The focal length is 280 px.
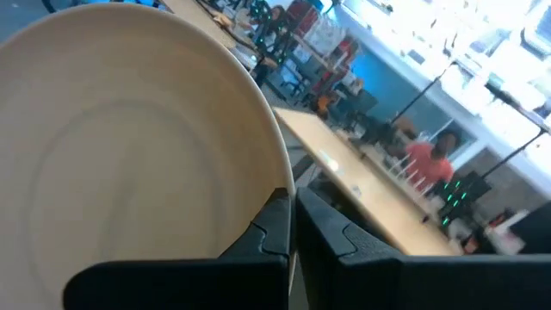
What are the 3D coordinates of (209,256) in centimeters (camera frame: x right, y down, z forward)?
(-3.2, 5.1, 13.9)

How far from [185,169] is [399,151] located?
8.738 ft

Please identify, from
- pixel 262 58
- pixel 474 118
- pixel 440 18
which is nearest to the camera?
pixel 474 118

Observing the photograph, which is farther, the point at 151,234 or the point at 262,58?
the point at 262,58

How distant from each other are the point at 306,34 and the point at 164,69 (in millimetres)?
4452

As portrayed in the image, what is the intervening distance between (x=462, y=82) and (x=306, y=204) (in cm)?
296.7

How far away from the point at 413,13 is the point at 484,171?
2.406 m

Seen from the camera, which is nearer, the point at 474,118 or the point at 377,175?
the point at 377,175

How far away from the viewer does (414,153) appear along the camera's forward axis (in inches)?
98.16

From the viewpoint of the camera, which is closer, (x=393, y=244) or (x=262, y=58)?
(x=393, y=244)

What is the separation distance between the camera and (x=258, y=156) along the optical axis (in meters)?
0.130

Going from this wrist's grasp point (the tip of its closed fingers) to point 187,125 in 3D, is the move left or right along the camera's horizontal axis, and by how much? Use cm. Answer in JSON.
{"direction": "left", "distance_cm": 5.5}

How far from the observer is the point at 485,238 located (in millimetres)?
2067

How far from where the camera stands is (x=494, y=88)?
90.80 inches

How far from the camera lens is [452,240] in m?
1.927

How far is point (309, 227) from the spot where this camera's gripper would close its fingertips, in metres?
0.031

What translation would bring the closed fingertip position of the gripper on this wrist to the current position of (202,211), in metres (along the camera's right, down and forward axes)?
(-0.047, 0.011, 0.034)

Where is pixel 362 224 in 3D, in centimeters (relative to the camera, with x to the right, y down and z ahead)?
(61.4, 49.4, 193.4)

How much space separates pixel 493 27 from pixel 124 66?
13.979 ft

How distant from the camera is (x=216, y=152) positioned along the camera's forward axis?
0.143m

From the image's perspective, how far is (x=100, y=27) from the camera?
0.130m

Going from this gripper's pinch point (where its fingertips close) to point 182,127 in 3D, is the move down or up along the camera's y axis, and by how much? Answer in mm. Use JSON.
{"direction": "up", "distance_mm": 32}

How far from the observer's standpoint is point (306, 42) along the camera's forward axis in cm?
419.9

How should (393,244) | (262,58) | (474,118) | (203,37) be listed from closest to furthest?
1. (203,37)
2. (393,244)
3. (474,118)
4. (262,58)

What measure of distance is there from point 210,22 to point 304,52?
1.936 meters

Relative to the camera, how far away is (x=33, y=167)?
0.140 meters

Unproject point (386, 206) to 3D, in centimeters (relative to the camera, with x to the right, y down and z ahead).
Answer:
(65.6, 31.0, 162.4)
